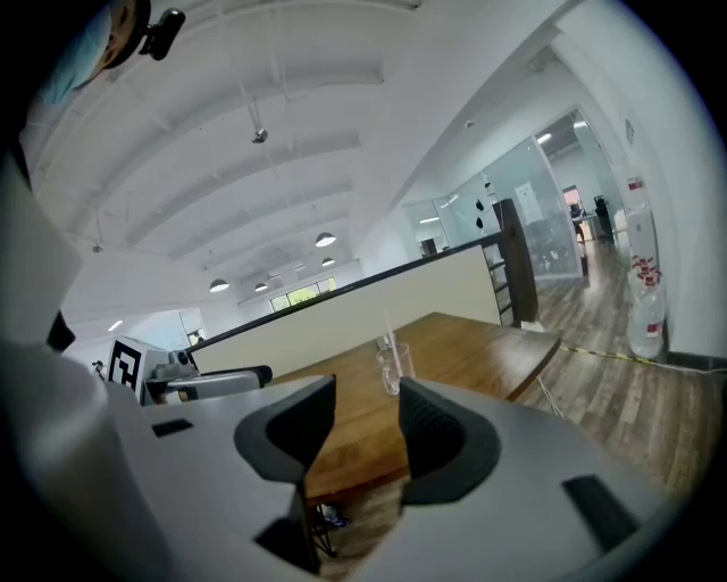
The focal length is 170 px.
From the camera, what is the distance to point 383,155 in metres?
2.420

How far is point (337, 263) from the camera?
6523 mm

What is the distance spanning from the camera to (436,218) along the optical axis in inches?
155.86

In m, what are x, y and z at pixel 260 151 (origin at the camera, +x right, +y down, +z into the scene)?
(-1.816, -2.429, 2.204)

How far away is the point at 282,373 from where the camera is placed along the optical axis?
0.725m

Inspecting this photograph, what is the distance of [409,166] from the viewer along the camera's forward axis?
79.09 inches

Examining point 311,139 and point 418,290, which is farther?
point 311,139

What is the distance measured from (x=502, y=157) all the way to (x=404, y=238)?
2.541 meters

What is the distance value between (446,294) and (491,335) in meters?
0.473

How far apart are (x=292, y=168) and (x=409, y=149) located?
7.785 ft

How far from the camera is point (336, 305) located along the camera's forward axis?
0.784 meters

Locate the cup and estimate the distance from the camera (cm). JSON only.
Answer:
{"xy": [395, 367], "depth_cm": 36.4}

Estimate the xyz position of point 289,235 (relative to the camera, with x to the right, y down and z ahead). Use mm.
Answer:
(-2384, -1745, 4957)

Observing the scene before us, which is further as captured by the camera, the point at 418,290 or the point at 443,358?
the point at 418,290

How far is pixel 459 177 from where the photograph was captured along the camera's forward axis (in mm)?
3166

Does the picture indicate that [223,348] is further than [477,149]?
No

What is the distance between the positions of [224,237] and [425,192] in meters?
5.222

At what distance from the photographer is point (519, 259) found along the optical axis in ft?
3.856
